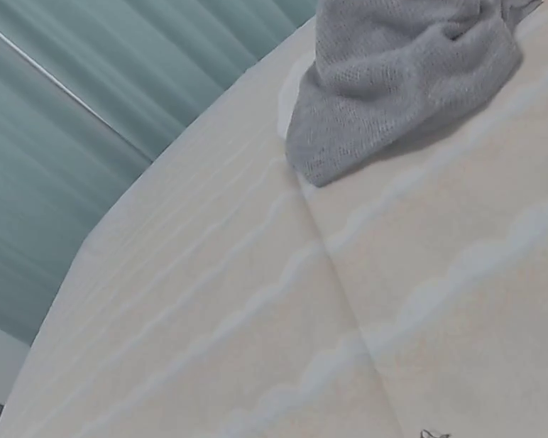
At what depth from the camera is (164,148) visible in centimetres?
157.3

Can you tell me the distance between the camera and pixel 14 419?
560 mm

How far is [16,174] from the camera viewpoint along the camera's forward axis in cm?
157.4

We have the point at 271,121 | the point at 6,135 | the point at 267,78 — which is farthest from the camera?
the point at 6,135

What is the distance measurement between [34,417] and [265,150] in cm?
51.2

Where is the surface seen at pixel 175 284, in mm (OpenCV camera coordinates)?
(-94, 59, 342)

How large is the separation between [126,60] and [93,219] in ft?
2.487

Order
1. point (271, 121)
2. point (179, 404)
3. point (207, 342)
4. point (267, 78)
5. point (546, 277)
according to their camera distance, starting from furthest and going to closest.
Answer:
1. point (267, 78)
2. point (271, 121)
3. point (207, 342)
4. point (179, 404)
5. point (546, 277)

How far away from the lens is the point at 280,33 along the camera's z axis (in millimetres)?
1374

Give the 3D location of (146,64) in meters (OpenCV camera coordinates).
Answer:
(-0.485, -0.608, 1.392)

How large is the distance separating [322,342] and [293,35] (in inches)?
41.05

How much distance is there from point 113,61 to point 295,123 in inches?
53.85

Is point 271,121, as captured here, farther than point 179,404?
Yes

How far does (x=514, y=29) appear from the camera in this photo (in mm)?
242

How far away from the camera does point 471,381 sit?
10.2 centimetres

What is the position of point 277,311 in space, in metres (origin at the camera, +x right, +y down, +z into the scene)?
(0.002, 0.051, 0.201)

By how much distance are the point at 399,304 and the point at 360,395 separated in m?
0.042

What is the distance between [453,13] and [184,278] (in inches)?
11.49

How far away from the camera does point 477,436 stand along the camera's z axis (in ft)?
0.288

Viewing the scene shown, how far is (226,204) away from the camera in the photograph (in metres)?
0.388

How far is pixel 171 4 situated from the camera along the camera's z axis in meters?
1.289

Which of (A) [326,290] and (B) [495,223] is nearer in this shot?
(B) [495,223]

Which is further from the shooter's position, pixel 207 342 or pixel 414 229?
pixel 207 342
